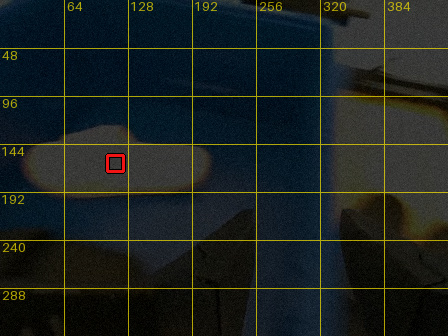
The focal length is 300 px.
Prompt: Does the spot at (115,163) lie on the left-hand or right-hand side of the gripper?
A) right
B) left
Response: B) left

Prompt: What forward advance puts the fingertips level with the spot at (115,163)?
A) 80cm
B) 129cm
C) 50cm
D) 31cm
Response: D) 31cm

